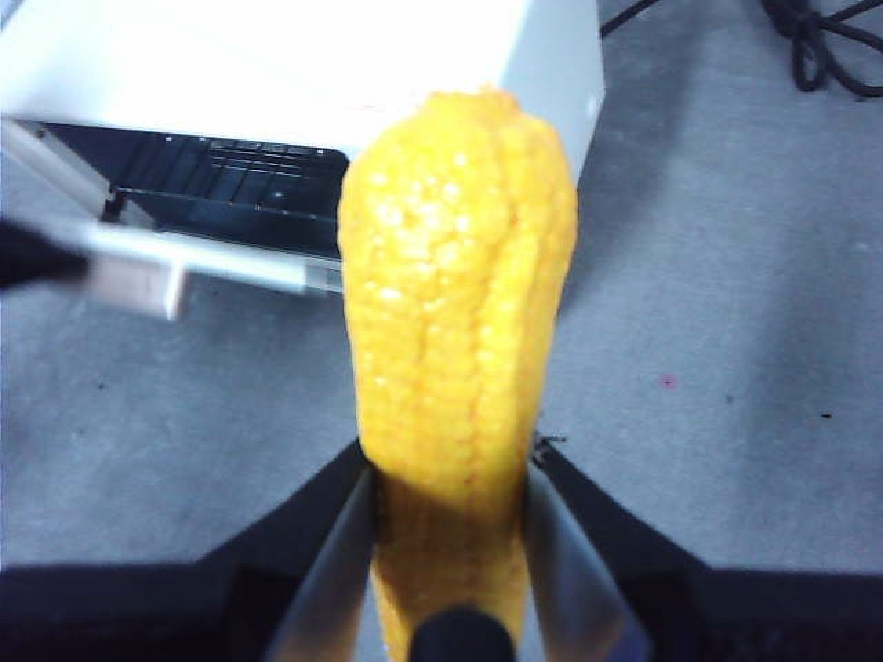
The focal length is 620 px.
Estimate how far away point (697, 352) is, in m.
0.41
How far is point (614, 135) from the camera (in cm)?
50.4
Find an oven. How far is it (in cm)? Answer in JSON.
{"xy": [414, 54], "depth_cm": 30.1}
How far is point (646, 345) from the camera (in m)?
0.42
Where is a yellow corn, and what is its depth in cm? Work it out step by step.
Location: (457, 275)
Endpoints: (446, 93), (492, 615)
Size in the image = √((492 - 446)² + (615 - 93)²) = 524 px
Actual size ≈ 7.9 cm
Depth = focal length × actual size / size in the image = 620 × 7.9 / 524 = 9.3 cm
